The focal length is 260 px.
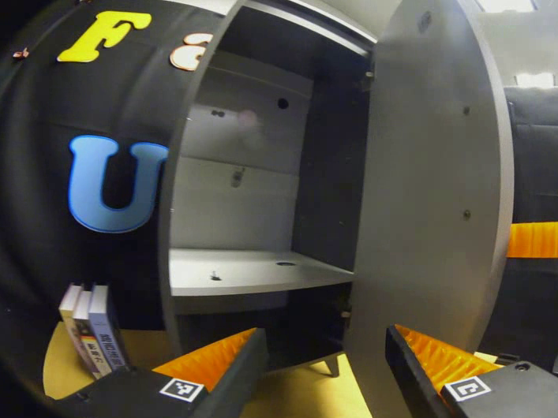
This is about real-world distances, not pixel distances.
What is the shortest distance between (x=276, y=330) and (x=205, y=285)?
1.050 feet

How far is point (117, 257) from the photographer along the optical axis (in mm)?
636

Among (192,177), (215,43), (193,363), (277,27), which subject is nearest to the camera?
(193,363)

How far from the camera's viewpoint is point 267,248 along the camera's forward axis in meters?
0.700

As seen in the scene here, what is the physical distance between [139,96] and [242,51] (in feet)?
1.183

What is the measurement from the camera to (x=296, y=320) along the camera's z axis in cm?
62.2

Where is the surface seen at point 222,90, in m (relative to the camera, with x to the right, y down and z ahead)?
(-0.163, -0.357, 0.599)

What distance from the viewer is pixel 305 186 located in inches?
27.33

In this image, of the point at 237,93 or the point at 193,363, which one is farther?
the point at 237,93

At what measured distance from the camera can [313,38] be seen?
1.482ft

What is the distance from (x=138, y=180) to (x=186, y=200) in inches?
8.62

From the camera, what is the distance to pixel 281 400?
42.4 centimetres

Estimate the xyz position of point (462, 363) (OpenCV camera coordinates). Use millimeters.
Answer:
(80, 83, 72)

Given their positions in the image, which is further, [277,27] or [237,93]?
[237,93]

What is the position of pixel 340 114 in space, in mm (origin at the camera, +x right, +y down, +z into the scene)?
(147, -273, 584)

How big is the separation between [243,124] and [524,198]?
107.7 cm

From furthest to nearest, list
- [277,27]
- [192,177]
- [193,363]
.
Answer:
1. [192,177]
2. [277,27]
3. [193,363]

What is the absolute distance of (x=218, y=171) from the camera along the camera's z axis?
0.618 metres

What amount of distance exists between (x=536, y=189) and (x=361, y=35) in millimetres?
1004

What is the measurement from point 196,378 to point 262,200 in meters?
0.602

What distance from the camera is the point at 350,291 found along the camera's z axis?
483 mm

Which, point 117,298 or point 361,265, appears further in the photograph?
point 117,298

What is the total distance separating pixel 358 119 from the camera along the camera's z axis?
1.720 feet
